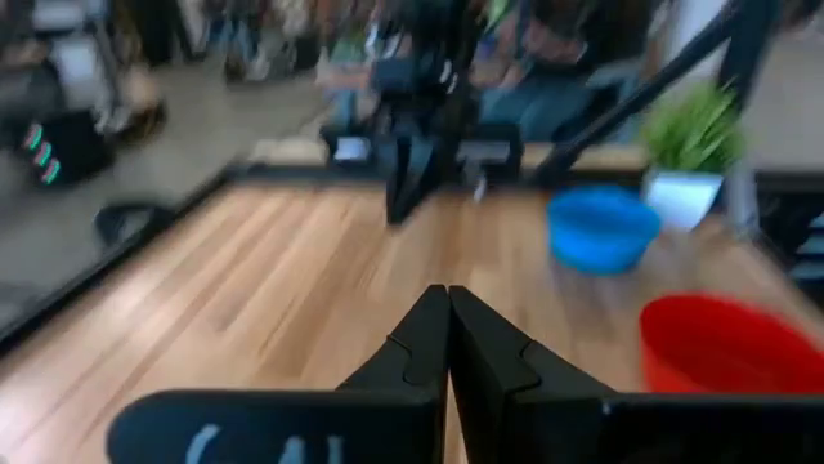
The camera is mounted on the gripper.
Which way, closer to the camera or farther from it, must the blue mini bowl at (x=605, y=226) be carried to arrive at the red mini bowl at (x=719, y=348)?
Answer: Closer.
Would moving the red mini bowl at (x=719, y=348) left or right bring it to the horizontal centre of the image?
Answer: Left.
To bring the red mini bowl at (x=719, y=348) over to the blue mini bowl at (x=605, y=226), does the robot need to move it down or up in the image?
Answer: Up.
